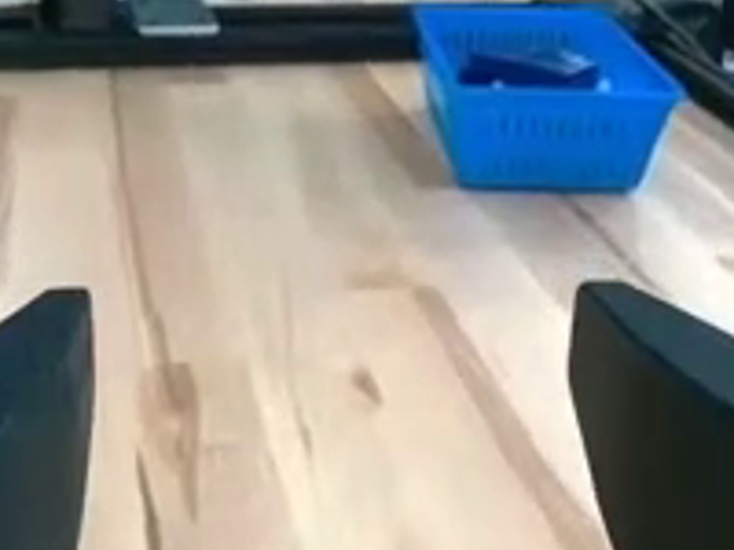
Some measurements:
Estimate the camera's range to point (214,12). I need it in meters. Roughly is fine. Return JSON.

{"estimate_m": 0.78}

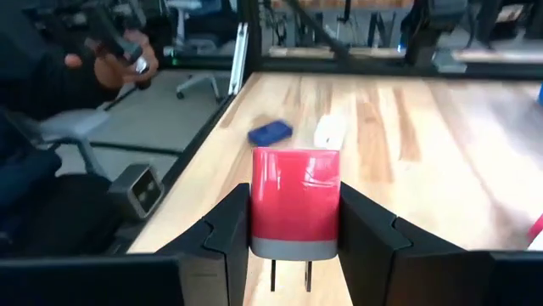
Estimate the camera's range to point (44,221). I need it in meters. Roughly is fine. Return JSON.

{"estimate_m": 0.57}

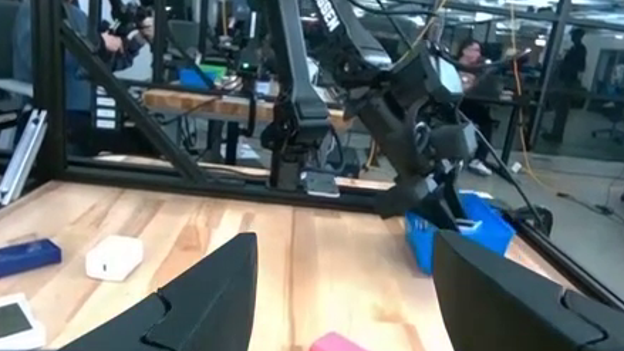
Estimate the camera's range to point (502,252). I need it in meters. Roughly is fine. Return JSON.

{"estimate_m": 0.56}

